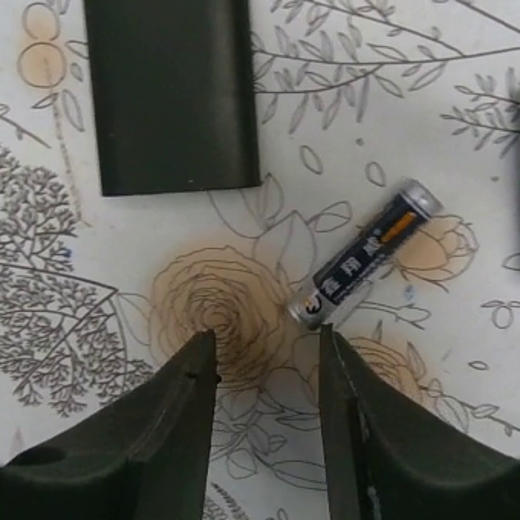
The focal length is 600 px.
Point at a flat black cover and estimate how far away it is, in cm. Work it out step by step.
Location: (165, 45)
Endpoints: (88, 54), (251, 41)
Size in pixels = √((251 - 88)² + (54 - 41)²) = 164 px
Actual size ≈ 3.9 cm
Distance = focal length × actual size / size in pixels = 600 × 3.9 / 164 = 14.3 cm
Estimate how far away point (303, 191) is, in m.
0.144
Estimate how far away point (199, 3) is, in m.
0.132
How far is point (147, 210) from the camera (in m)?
0.152
